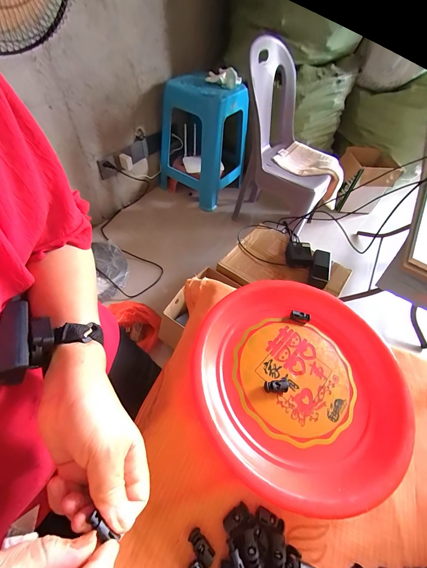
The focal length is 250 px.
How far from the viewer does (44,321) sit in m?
0.236

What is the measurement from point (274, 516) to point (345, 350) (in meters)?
0.210

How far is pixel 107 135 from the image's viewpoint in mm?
1031

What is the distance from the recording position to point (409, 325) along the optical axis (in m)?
1.026

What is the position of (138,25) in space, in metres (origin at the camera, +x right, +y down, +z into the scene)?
(-0.255, -0.880, 0.859)

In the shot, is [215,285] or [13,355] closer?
[13,355]

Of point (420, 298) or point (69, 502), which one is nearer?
point (69, 502)

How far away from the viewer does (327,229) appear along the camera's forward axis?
1.286 meters

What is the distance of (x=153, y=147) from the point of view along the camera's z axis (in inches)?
49.81

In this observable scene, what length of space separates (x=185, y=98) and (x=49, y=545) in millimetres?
1273

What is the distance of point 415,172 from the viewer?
1481 millimetres

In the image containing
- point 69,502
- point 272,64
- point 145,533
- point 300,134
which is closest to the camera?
point 69,502

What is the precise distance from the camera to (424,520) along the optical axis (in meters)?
0.265

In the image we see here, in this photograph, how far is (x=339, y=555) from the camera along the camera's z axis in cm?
24.2

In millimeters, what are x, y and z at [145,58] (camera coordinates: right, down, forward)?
(-260, -862, 966)

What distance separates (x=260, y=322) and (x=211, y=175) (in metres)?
1.014

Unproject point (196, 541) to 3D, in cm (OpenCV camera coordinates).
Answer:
(-1.5, 23.8, 23.3)

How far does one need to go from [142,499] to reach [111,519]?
0.034 metres

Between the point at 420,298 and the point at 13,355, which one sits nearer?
the point at 13,355

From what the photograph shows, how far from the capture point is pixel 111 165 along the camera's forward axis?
1.042 m

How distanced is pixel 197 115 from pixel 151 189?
465 mm

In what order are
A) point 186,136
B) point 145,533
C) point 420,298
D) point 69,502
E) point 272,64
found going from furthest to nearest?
point 186,136 > point 272,64 > point 420,298 > point 145,533 > point 69,502

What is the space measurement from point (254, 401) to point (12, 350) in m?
0.246
